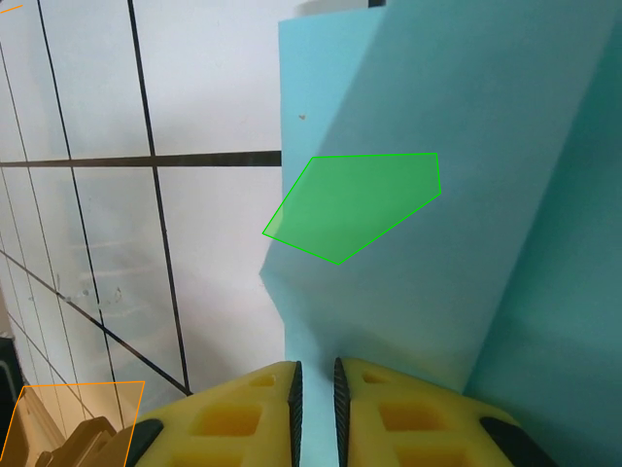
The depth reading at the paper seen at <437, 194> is 0.07m.
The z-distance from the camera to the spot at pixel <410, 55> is 0.07m.
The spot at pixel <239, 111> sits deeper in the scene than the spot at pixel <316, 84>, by 0.02m.
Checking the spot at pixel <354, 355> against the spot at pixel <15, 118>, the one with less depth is the spot at pixel <354, 355>.
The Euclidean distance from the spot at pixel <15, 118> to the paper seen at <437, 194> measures 0.33m.
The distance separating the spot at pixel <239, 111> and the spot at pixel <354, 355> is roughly 0.07m.
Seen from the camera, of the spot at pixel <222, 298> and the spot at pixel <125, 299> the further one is the spot at pixel <125, 299>.
